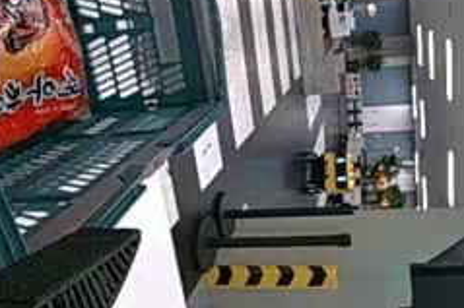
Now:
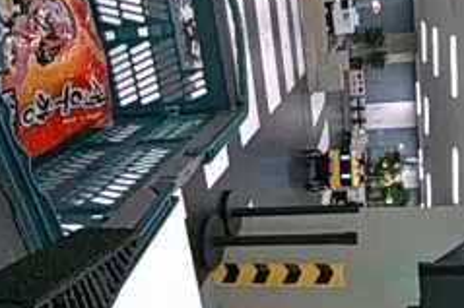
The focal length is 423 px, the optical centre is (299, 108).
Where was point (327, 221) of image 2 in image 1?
[320, 223]
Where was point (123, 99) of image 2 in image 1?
[101, 93]
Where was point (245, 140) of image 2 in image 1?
[240, 141]
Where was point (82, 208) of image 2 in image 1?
[48, 196]
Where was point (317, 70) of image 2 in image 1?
[312, 72]
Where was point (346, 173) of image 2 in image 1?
[342, 175]
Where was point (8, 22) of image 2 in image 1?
out of view
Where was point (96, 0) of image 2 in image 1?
out of view
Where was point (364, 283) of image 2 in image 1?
[357, 285]
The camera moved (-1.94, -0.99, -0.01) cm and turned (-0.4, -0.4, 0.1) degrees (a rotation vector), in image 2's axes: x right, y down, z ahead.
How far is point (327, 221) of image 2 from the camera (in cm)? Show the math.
Same point in image 1: (320, 223)
Lens distortion: small
With the camera's turn undone = (320, 223) rotated by (0.4, 0.4, -0.1) degrees = (323, 220)
Parallax in x = 323 - 327 = -4 px, too small to triangulate
Depth by eye ≈ 309.9 cm
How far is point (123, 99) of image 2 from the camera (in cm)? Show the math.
Same point in image 1: (101, 93)
Lens distortion: small
With the camera's turn undone = (101, 93) rotated by (0.4, 0.4, -0.1) degrees = (105, 90)
Parallax in x = 105 - 123 = -18 px
Pixels from centre = 105 - 299 = -194 px
Depth = (focal length · move right - pixels from centre · move ahead) / parallax = (423 · (-1.94) - (-194) · (-0.01)) / (-18) = (-820.62 - 1.94) / (-18) = -822.56 / (-18) = 45.7 cm
